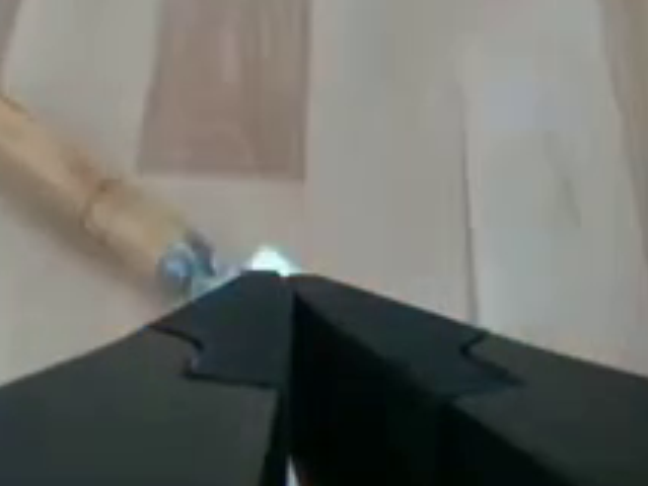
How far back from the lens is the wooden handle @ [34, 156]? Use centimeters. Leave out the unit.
24.4

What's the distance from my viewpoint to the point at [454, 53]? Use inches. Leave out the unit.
11.6

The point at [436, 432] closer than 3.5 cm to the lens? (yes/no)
No.

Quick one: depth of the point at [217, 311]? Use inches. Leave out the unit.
3.3

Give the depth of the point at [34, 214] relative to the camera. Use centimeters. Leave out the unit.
25.6

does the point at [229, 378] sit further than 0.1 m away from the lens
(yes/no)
No.

